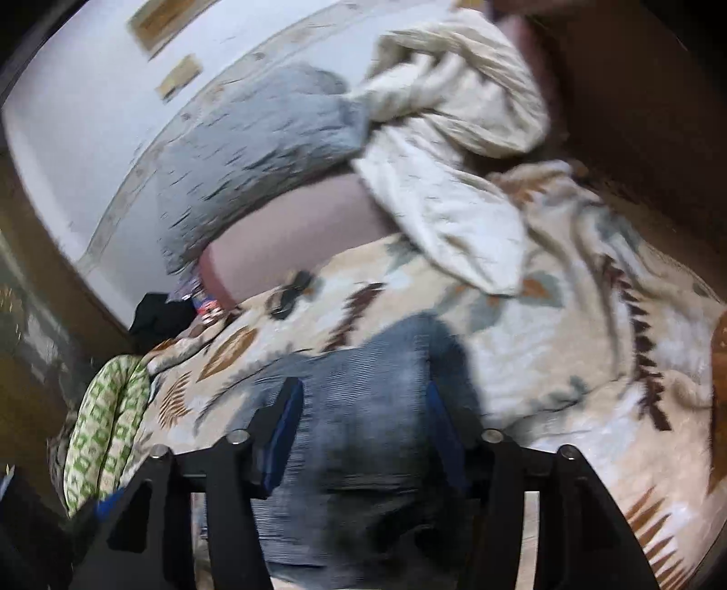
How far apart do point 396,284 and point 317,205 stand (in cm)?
26.3

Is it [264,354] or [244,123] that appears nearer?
[264,354]

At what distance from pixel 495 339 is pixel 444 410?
0.183m

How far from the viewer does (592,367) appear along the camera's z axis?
0.170 m

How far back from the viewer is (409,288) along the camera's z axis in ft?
1.170

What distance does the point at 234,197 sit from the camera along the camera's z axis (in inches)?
20.24

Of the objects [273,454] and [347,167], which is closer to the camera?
[273,454]

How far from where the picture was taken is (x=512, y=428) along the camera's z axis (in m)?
0.166

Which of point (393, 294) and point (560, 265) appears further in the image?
point (393, 294)

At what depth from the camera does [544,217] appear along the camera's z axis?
28.4 cm

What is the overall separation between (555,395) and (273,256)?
558 millimetres

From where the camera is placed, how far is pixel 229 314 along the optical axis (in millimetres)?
582

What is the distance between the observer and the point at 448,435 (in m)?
0.082

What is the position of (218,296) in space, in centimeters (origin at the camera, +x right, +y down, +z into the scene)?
(-37.7, -3.9, 66.3)

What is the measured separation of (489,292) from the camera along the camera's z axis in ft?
0.914

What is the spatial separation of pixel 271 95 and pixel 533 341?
25.51 inches

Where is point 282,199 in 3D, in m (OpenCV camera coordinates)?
(-0.168, -0.236, 0.538)

